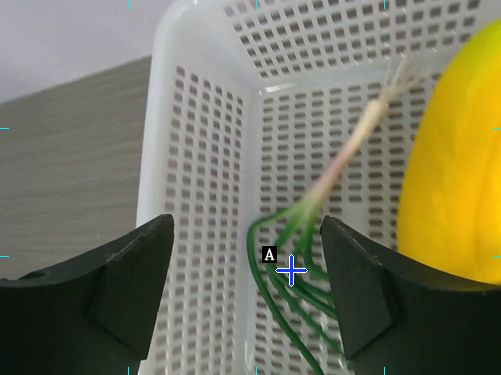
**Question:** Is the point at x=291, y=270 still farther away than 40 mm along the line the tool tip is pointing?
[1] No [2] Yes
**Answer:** 1

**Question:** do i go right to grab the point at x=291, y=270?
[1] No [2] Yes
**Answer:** 2

